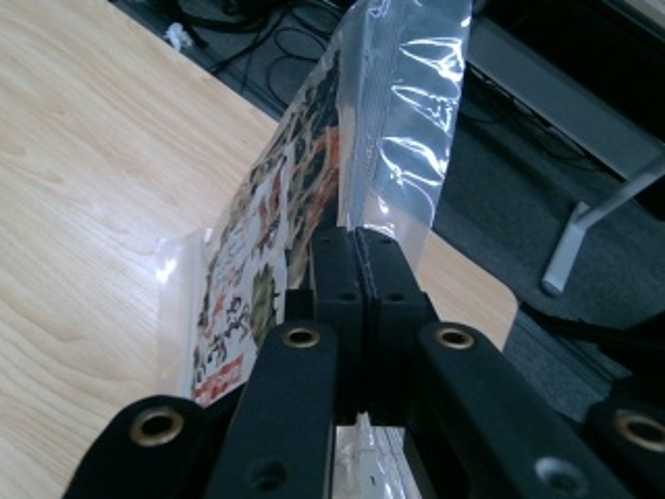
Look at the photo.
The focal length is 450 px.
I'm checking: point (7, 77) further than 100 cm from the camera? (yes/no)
No
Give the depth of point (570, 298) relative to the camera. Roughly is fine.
Approx. 57 in
